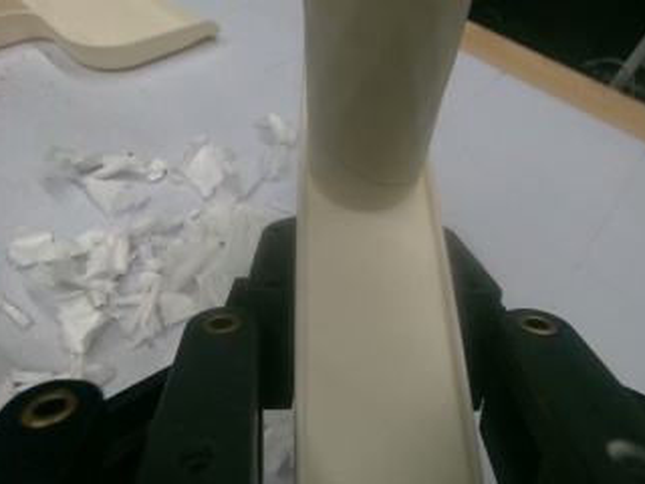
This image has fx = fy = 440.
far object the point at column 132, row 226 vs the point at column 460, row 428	the point at column 132, row 226
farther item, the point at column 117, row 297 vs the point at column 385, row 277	the point at column 117, row 297
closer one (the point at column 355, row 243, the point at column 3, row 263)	the point at column 355, row 243
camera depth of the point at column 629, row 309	225 mm
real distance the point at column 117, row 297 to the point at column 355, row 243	144 mm
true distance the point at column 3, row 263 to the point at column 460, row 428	215 mm
